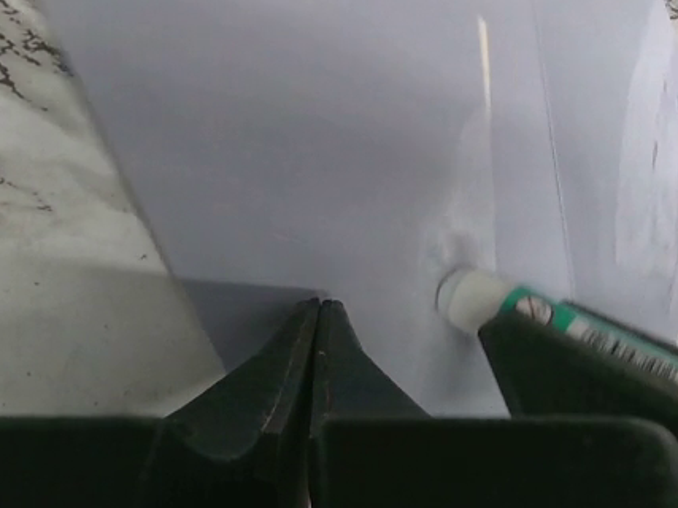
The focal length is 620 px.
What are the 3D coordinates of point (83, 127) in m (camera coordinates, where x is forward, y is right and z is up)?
(0.114, -0.047, 0.023)

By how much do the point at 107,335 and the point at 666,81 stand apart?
0.605 ft

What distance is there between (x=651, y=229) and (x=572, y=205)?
0.049 m

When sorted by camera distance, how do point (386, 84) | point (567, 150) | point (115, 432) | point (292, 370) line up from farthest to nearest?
point (567, 150), point (386, 84), point (292, 370), point (115, 432)

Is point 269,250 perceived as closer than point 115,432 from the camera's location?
No

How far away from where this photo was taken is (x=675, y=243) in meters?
0.233

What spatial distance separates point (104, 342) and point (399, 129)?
82 millimetres

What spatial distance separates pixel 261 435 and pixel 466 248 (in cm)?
11.4

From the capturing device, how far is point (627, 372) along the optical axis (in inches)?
5.13

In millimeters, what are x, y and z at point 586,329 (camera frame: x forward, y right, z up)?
(146, 58, -18)

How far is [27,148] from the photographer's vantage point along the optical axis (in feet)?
0.363

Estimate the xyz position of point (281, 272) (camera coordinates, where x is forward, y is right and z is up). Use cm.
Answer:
(14.6, -1.3, -0.4)

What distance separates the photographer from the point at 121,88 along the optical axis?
11.5 cm

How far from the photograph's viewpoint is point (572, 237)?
0.198 meters

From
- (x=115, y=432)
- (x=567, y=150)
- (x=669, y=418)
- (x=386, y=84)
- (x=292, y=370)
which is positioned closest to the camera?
(x=115, y=432)

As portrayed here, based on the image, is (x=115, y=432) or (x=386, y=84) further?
(x=386, y=84)

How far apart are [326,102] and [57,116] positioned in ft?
0.181

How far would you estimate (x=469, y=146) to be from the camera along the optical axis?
0.536ft

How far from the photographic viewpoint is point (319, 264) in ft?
0.496

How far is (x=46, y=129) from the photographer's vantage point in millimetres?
111

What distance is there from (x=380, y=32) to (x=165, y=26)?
48 mm

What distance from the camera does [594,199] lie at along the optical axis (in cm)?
19.8

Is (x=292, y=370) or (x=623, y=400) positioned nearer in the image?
(x=292, y=370)
